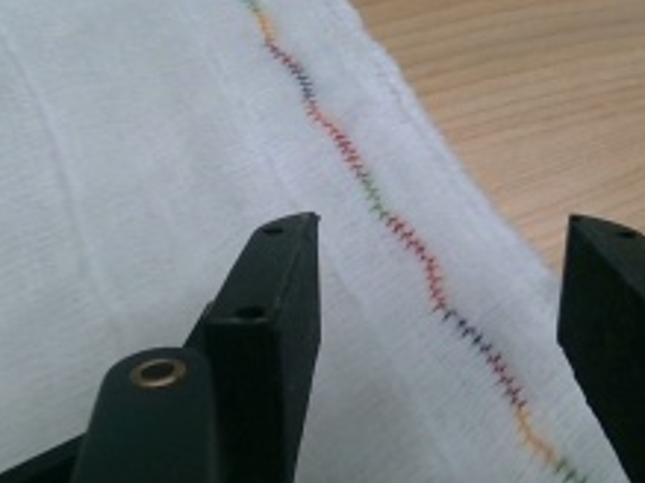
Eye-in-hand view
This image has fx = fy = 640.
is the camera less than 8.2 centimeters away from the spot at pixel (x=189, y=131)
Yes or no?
no

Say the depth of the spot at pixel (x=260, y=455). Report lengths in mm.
About 79 millimeters.

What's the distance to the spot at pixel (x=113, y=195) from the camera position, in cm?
About 16.0 centimeters.

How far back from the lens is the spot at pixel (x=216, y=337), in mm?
I'd estimate 75 millimeters.

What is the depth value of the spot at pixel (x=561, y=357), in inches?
About 5.8 inches.

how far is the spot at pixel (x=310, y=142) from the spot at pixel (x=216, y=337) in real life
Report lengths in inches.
Around 4.2 inches, point to point.

